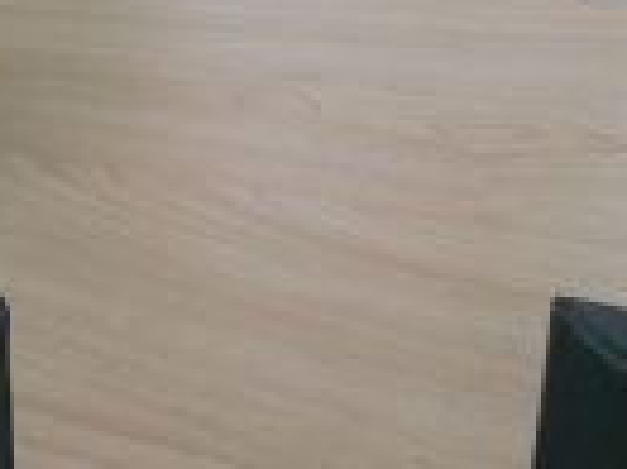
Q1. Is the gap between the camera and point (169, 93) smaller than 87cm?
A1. Yes.

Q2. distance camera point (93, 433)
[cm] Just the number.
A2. 25.2

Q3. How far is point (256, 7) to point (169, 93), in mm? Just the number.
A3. 70

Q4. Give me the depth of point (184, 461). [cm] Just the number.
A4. 24.3

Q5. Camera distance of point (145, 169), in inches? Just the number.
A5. 13.5

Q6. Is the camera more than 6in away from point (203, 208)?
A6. Yes.

